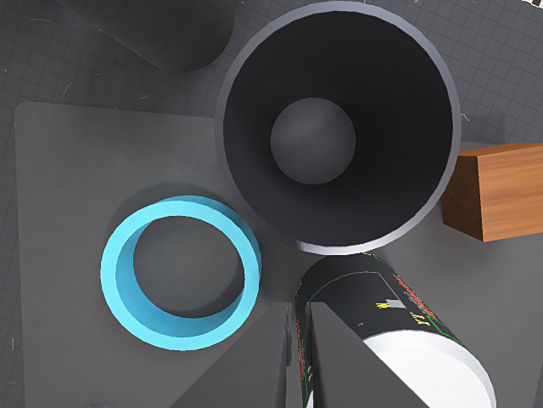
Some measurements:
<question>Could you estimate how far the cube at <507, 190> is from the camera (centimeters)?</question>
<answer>17.0 cm</answer>
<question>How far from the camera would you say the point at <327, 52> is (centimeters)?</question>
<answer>14.1 cm</answer>
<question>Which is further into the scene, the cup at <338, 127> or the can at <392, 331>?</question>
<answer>the cup</answer>
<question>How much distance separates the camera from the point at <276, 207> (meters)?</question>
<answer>0.143 m</answer>
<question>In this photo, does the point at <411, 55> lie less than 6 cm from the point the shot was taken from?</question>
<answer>no</answer>
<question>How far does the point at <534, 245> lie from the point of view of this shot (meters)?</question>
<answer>0.221 m</answer>
